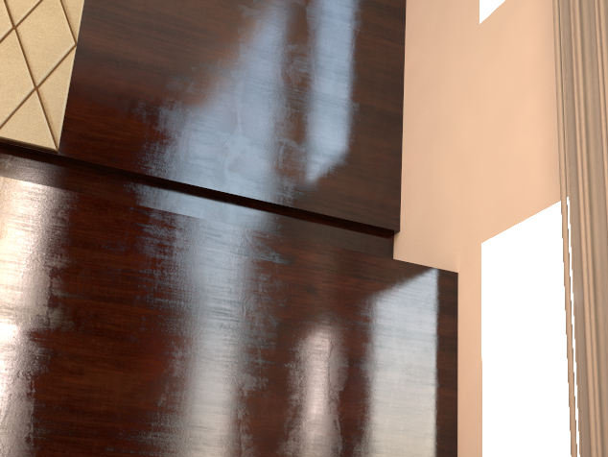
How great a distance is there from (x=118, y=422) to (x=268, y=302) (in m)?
0.80

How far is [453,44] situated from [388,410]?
203cm

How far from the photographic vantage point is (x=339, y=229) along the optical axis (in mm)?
4637

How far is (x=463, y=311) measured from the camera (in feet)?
12.9

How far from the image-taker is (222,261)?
141 inches

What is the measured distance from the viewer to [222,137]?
4.46 metres

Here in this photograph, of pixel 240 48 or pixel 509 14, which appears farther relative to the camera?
pixel 240 48

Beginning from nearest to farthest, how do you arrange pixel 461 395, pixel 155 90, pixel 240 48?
1. pixel 461 395
2. pixel 155 90
3. pixel 240 48

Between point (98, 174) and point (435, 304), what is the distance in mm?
1757

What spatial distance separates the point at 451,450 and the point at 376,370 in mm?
492

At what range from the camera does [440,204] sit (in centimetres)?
434

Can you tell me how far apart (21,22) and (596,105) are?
2.72 metres

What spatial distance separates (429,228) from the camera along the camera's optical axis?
4402 millimetres

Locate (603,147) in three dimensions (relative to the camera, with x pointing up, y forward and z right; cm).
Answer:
(29, 308, 108)

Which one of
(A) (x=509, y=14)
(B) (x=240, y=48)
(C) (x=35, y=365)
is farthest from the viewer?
(B) (x=240, y=48)

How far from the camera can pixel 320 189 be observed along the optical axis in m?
4.59

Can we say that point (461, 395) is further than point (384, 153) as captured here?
No

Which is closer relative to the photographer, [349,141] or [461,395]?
[461,395]

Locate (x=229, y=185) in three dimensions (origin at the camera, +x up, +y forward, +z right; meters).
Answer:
(0.22, 4.38, -0.38)

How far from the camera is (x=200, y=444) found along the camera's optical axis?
3298mm

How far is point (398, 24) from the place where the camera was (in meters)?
5.19

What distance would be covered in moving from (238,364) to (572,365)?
1.31 metres

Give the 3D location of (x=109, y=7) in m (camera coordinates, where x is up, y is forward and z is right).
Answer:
(1.14, 4.45, -1.00)
